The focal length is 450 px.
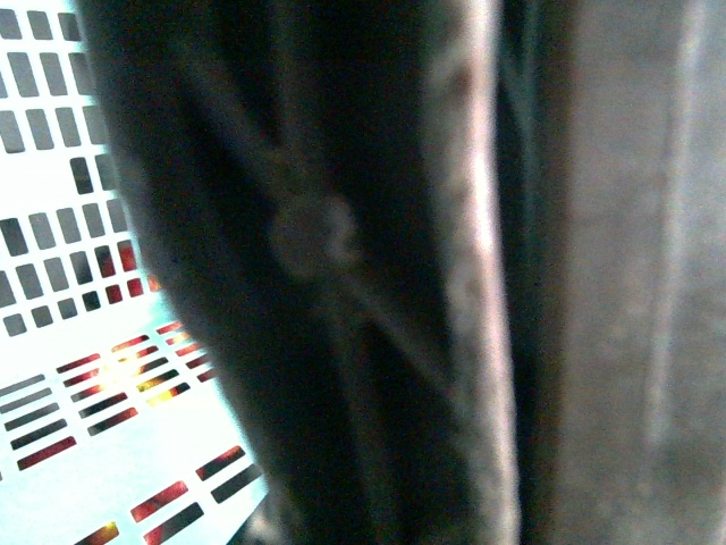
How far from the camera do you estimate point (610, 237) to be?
0.069 metres

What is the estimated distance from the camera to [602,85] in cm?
6.2
